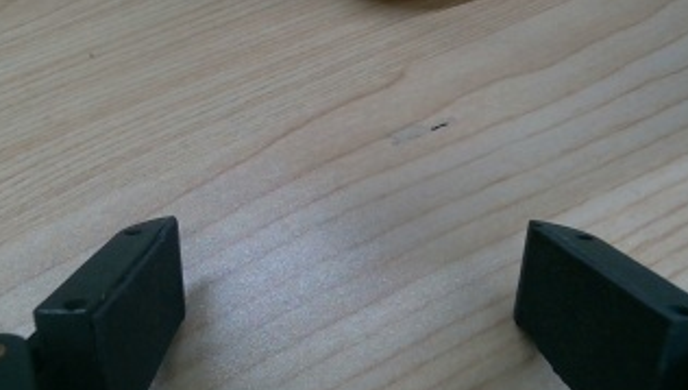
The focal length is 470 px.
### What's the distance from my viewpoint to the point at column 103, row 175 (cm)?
Approximately 12 cm.

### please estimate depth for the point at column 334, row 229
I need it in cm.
Approximately 11 cm.

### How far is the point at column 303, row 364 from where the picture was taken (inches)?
Approximately 4 in.

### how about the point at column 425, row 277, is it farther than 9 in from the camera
Nope.

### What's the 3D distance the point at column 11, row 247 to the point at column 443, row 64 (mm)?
Approximately 126 mm.

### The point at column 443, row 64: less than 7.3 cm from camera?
Nope.

